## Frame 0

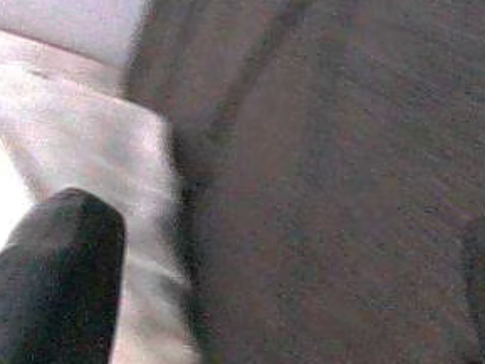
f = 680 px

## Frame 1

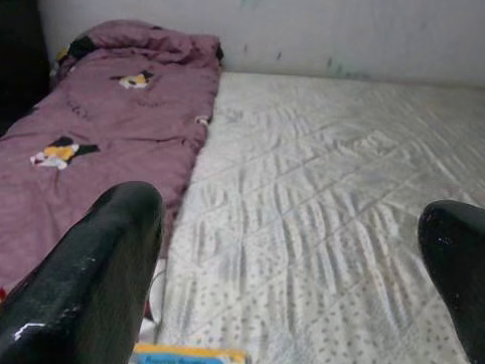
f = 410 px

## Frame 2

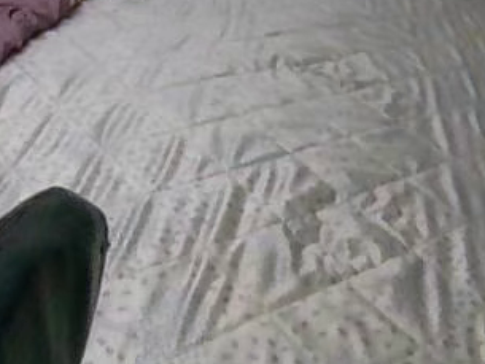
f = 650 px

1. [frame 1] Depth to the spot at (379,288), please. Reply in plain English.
Around 23.5 inches.
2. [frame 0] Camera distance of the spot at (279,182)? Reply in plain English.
Estimated at 12.3 inches.
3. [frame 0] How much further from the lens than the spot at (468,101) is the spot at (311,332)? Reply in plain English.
Estimated 1.9 inches.
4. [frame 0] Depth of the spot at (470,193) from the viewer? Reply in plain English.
Maybe 6.8 inches.
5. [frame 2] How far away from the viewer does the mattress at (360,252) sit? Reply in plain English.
Looks like 25.9 inches.
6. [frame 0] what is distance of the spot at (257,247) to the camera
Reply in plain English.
Somewhere near 12.2 inches.
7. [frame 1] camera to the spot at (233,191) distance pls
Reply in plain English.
Close to 31.6 inches.
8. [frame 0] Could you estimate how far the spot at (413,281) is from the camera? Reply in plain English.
Somewhere near 7.4 inches.
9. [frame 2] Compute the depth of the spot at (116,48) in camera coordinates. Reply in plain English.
About 36.8 inches from the camera.
